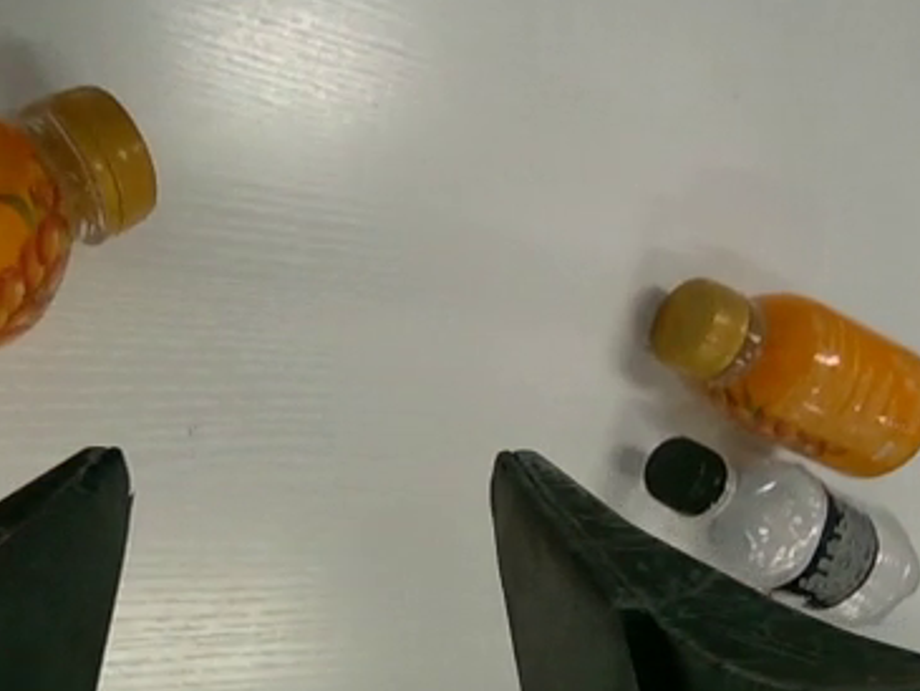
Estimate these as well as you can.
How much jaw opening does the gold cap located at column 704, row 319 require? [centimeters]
3.6cm
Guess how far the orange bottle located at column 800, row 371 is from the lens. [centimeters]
39.1cm
